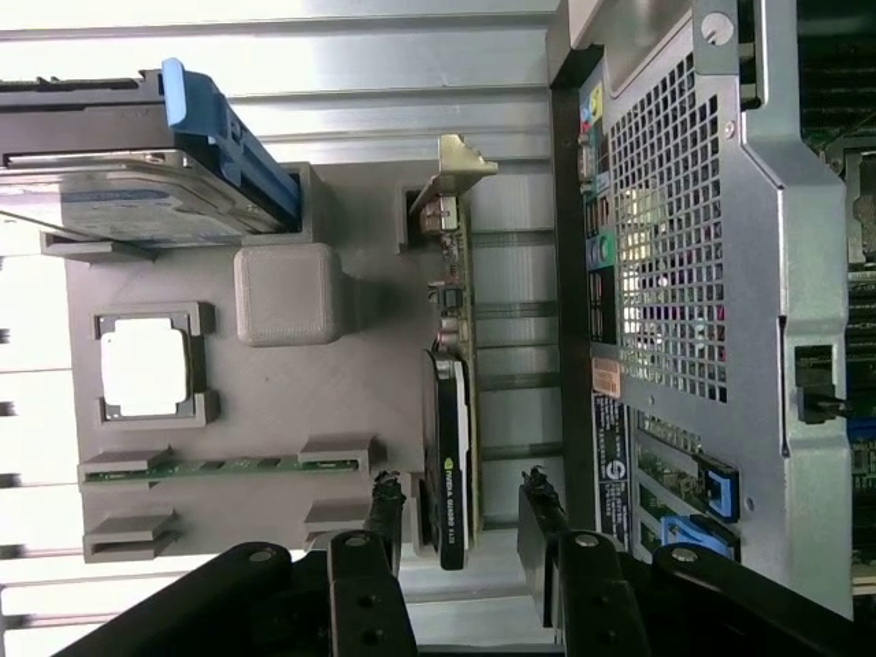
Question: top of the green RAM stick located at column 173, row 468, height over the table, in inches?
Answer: approx. 0.8 inches

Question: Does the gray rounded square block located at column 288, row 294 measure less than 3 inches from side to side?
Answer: yep

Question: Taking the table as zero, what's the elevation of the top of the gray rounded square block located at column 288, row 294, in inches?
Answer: approx. 5.7 inches

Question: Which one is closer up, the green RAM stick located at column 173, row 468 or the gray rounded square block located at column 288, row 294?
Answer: the gray rounded square block

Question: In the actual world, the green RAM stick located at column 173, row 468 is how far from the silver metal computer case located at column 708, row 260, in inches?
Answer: approx. 10.3 inches

